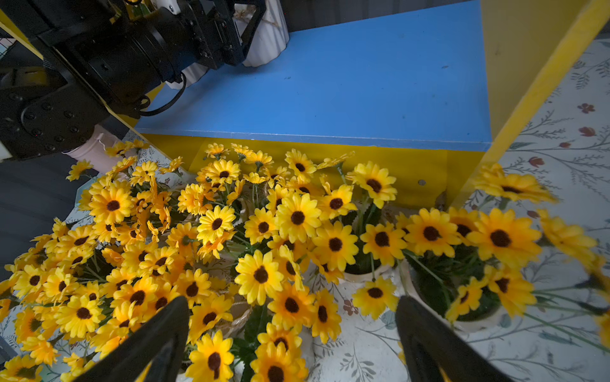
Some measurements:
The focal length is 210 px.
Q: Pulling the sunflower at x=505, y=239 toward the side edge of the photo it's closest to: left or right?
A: Right
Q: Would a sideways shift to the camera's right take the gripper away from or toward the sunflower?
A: Toward
